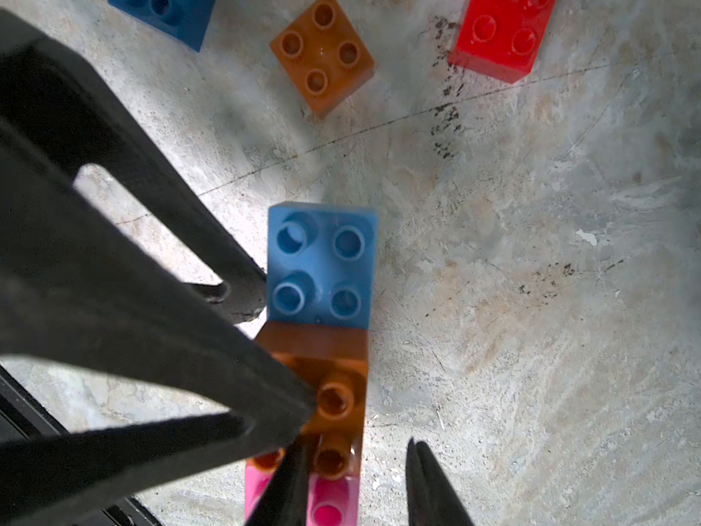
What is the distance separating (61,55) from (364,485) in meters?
0.222

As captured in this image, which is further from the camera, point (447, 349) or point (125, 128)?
point (447, 349)

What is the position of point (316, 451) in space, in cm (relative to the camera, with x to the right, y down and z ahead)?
(-0.9, 4.4, 9.2)

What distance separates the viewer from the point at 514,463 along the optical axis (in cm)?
20.7

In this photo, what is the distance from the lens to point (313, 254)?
0.101m

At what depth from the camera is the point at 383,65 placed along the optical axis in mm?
163

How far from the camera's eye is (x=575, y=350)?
0.191 meters

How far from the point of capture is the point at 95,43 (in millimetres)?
163

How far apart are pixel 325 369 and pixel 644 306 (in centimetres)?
18.2

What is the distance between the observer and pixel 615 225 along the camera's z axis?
17.7 cm

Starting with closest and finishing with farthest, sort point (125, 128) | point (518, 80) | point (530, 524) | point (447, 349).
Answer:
point (125, 128) < point (518, 80) < point (447, 349) < point (530, 524)

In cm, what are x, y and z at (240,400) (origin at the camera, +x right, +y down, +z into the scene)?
(-2.1, 2.4, 6.9)

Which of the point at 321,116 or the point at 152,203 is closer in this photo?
the point at 152,203

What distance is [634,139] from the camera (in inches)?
6.60

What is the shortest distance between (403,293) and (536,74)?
4.40 inches

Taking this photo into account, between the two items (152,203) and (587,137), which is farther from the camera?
(587,137)

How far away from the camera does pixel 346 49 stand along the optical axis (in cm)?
14.4

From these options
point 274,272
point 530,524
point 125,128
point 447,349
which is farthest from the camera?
point 530,524

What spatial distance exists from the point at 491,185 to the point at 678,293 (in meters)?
0.109

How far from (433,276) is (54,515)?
0.158 meters

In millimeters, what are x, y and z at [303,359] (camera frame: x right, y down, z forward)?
(-11, 22, 89)

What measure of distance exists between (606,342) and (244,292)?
18.5 cm

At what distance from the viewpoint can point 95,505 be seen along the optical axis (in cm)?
6.3
